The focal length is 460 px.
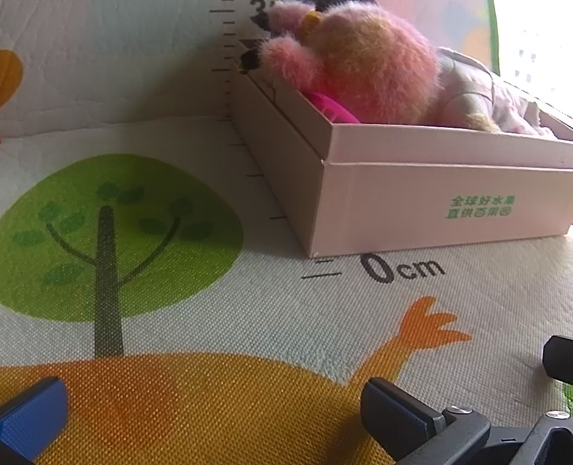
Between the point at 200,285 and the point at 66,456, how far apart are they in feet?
0.314

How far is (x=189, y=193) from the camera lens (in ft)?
0.859

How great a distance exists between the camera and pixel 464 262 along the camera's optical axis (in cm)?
23.5

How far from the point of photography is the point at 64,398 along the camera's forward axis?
0.415 ft

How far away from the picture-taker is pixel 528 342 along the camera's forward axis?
0.620ft

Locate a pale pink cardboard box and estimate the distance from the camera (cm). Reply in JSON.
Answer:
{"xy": [444, 188], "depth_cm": 21.8}

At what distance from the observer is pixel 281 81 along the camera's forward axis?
232 millimetres

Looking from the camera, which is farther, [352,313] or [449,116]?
[449,116]

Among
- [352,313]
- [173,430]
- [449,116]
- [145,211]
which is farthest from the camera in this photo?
[145,211]

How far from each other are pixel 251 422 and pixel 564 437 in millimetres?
100

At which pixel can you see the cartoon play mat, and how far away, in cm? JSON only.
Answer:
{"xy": [122, 237], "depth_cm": 22.1}

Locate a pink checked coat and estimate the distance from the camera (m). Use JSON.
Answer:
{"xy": [480, 97], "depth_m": 0.213}

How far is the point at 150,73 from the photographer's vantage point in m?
0.337

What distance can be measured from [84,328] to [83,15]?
26.6cm

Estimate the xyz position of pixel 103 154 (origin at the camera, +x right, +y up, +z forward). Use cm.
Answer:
(-12.6, 5.7, 29.9)

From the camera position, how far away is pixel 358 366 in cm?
16.9

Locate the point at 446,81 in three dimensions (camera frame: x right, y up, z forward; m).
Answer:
(0.085, 0.079, 0.219)

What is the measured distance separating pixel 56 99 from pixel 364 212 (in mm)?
259

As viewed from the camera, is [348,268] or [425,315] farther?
[348,268]

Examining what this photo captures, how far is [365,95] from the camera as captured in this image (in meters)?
0.217
